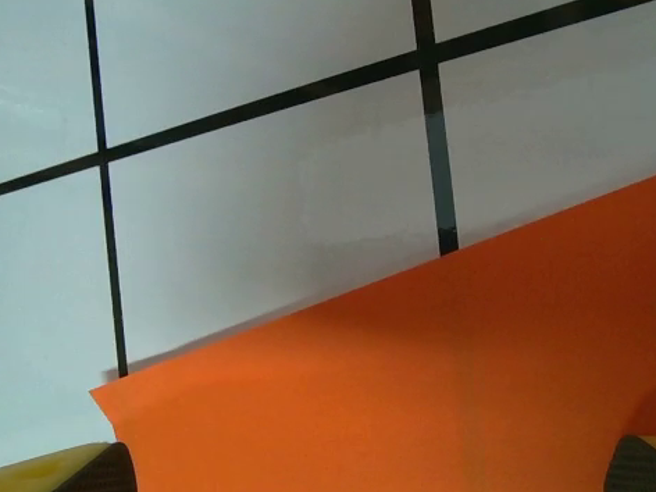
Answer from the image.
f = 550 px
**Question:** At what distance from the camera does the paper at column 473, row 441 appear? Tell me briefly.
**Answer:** The camera sees the paper at column 473, row 441 at a depth of 0.103m.

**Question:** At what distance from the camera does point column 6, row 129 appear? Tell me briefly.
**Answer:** The camera sees point column 6, row 129 at a depth of 0.187m.

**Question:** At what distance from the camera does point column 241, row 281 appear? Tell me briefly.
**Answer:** The camera sees point column 241, row 281 at a depth of 0.134m.

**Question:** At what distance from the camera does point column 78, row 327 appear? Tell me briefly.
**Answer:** The camera sees point column 78, row 327 at a depth of 0.167m.

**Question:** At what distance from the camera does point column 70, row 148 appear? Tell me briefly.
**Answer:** The camera sees point column 70, row 148 at a depth of 0.169m.

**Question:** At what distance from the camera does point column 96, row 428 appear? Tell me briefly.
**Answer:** The camera sees point column 96, row 428 at a depth of 0.163m.

